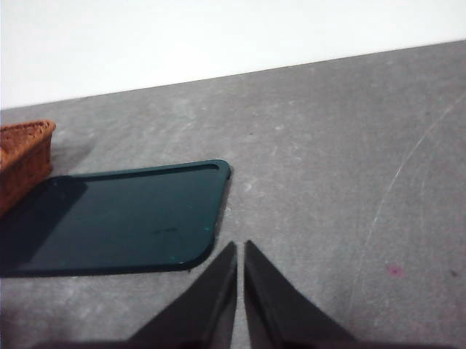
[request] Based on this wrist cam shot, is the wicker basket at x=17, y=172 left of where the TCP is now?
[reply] yes
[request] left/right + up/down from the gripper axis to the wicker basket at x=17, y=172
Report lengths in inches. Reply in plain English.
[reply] The in-plane displacement from the gripper axis to the wicker basket at x=17, y=172 amounts to 11.0 inches left and 3.0 inches down.
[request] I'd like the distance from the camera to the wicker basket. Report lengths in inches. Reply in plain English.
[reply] In camera coordinates, the wicker basket has a depth of 16.3 inches.
